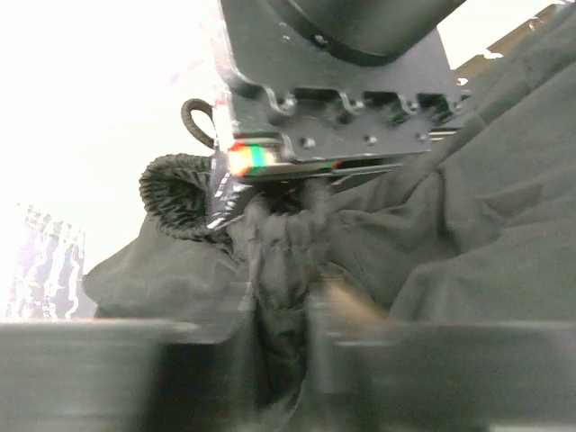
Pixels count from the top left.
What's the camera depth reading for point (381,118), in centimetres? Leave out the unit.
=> 9.0
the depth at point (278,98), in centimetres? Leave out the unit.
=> 7.2
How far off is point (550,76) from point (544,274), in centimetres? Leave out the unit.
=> 19.5
